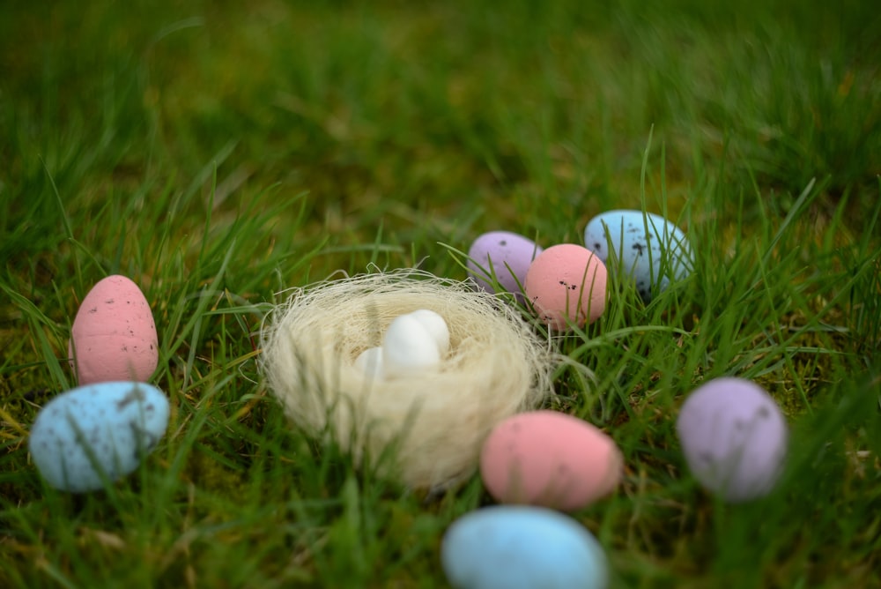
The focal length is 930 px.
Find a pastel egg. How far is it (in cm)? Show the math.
Location: (549, 462)
Edges: (480, 457), (621, 465)
Span in the image = √((621 - 480)² + (465 - 457)²) = 141 px
Physical span ≈ 4.0 cm
Distance = focal length × physical span / span in the image = 930 × 4.0 / 141 = 26.4 cm
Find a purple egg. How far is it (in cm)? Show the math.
Location: (733, 438)
Edges: (712, 380), (754, 498)
Span in the image = √((754 - 712)² + (498 - 380)²) = 125 px
Physical span ≈ 3.5 cm
Distance = focal length × physical span / span in the image = 930 × 3.5 / 125 = 26.0 cm
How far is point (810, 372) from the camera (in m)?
0.330
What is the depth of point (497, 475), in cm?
26.8
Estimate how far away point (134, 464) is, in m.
0.281
